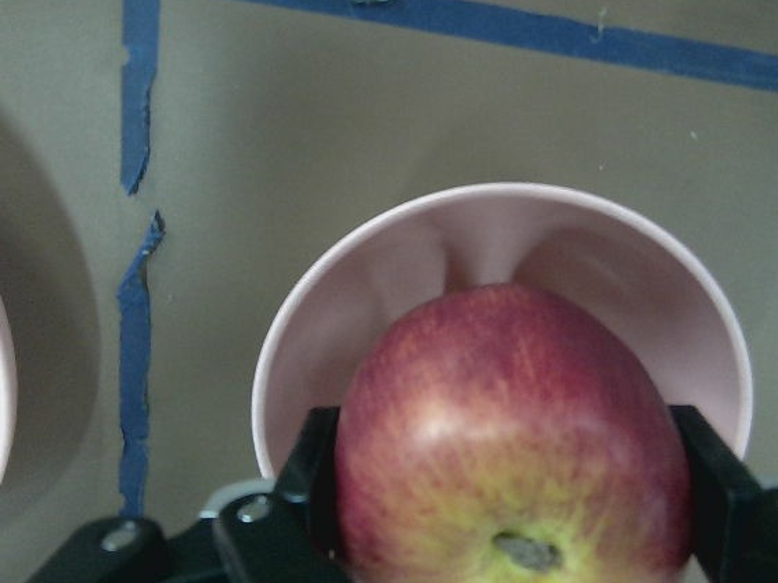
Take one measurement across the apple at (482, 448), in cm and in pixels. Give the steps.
Real span ≈ 6.6 cm
Edge pixels: (335, 448), (683, 448)
Apparent span = 683 - 335 = 348 px
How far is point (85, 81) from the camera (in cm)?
18.2
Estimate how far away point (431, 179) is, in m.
0.19
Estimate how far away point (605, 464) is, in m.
0.11
